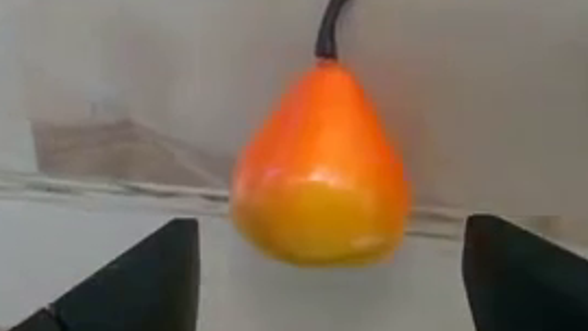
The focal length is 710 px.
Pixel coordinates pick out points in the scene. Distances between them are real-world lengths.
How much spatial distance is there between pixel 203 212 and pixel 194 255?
5.3 centimetres

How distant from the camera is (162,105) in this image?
14.3 cm

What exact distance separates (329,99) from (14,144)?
0.078m

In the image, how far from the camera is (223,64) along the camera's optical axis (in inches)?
5.37

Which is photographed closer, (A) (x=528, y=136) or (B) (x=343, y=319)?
(A) (x=528, y=136)

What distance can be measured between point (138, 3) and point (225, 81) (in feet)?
0.075

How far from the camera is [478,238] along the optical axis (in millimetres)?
102

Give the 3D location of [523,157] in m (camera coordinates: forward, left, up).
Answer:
(0.130, -0.042, 0.002)

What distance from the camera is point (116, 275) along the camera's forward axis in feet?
0.272

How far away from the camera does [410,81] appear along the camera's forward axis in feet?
0.424

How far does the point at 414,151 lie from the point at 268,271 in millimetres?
43

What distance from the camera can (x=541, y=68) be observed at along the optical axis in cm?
12.3

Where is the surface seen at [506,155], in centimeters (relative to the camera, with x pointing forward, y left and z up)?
(13.1, -3.9, 0.2)

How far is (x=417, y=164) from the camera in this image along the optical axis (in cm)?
13.6

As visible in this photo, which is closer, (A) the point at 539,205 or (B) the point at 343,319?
(A) the point at 539,205

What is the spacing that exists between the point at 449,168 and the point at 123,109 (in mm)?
67

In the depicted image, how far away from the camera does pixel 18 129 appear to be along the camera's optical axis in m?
0.155

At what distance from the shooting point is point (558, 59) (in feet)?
0.398

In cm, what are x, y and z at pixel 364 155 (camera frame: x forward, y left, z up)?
(11.6, -1.2, 0.2)
